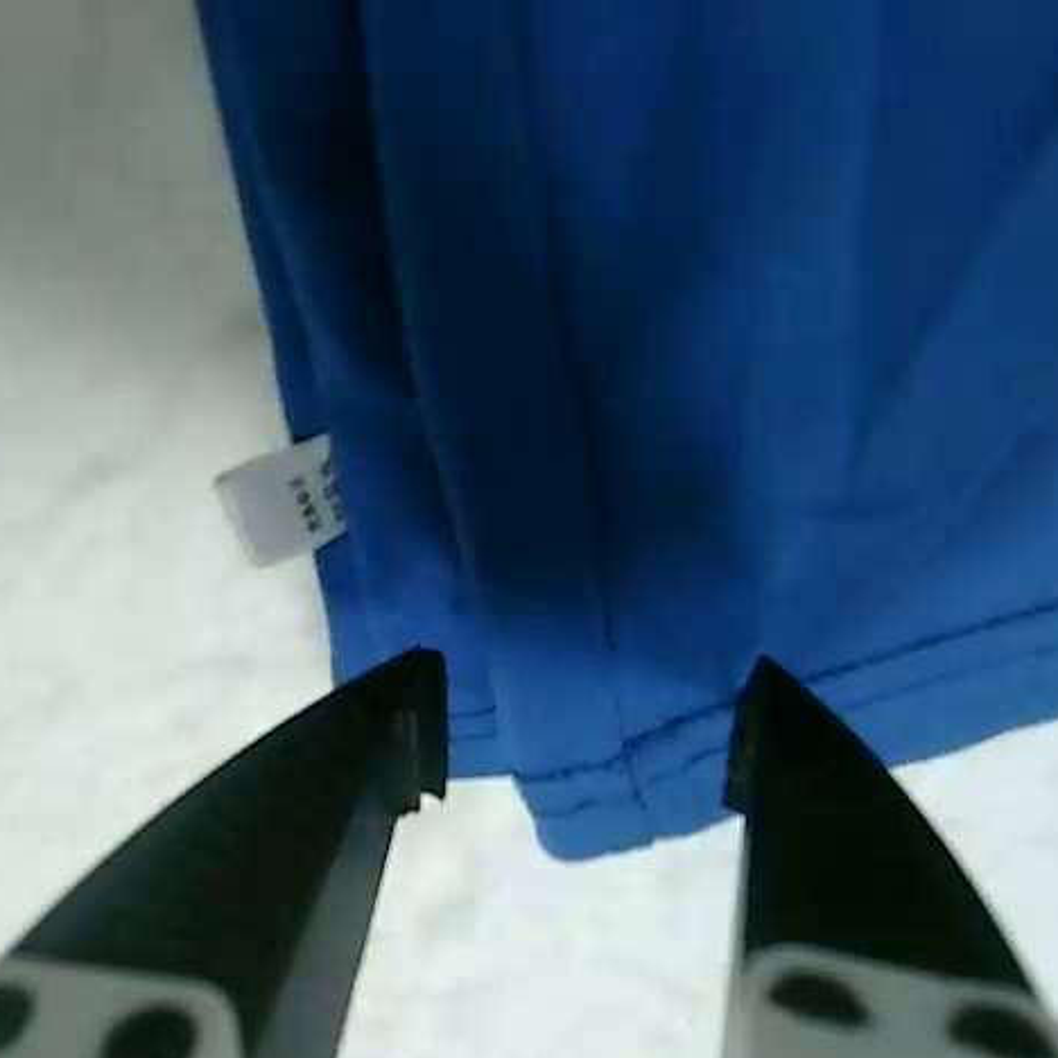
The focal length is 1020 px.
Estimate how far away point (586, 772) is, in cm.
16.4
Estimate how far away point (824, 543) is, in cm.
15.0
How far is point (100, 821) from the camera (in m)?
0.18
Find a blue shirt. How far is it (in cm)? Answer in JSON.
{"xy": [704, 337], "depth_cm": 13.6}
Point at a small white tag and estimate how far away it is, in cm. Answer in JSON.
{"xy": [274, 503], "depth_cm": 14.4}
